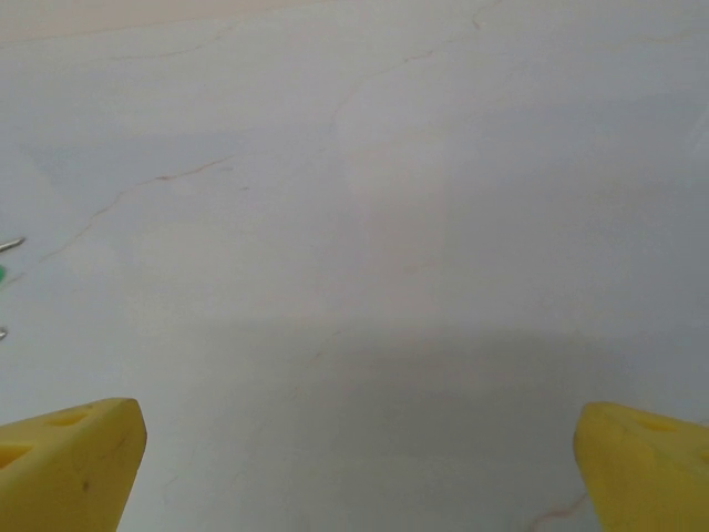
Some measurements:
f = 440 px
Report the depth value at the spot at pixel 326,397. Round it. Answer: approximately 7 inches
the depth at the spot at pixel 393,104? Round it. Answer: approximately 11 inches
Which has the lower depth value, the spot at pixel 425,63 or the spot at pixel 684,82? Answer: the spot at pixel 684,82
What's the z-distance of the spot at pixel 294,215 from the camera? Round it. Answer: approximately 9 inches
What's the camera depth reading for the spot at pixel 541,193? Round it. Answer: approximately 8 inches
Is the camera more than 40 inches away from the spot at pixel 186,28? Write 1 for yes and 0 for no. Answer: 0
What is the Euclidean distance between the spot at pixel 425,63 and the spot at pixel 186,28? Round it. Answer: approximately 9 inches
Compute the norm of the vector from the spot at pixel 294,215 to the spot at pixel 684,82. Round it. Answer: approximately 9 inches
